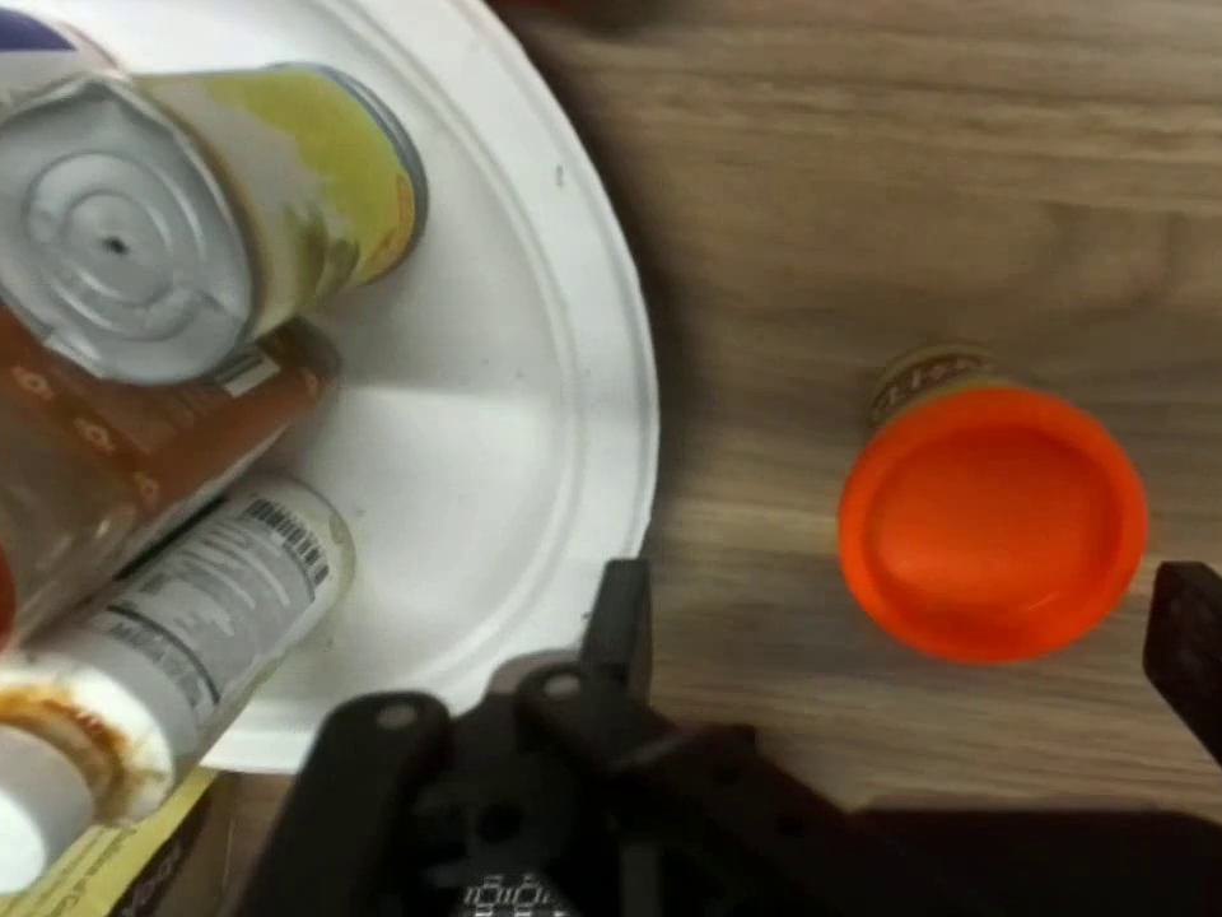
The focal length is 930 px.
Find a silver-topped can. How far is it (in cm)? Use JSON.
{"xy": [194, 199], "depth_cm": 13.5}
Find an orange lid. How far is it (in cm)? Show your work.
Location: (992, 520)
Endpoints: (839, 524), (1146, 524)
Apparent span = 1146 − 839 = 307 px
Real span ≈ 5.2 cm
Distance from the camera = focal length × real span / apparent span = 930 × 5.2 / 307 = 15.8 cm
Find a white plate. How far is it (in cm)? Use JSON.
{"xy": [476, 454], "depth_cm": 21.9}
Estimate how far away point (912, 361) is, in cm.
19.8
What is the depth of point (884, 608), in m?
0.17
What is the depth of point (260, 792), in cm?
27.2
